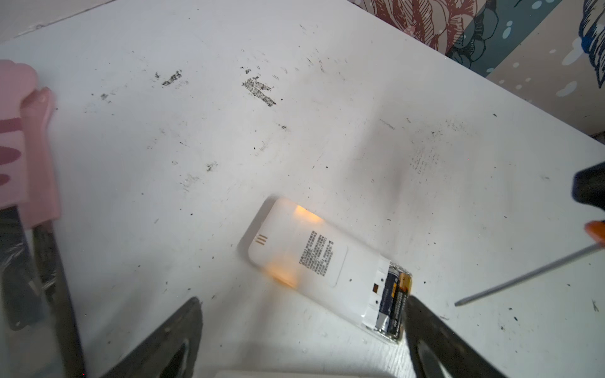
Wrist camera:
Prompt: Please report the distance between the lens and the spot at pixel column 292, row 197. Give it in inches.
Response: 7.7 inches

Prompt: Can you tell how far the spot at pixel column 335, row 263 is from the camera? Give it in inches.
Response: 6.3 inches

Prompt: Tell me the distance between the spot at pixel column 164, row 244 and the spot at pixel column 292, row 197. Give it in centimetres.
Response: 10.6 centimetres

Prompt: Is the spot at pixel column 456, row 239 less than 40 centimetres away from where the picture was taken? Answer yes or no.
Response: yes

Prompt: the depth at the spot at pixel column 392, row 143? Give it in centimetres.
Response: 24.9 centimetres

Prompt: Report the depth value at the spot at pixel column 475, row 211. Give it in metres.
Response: 0.228 metres

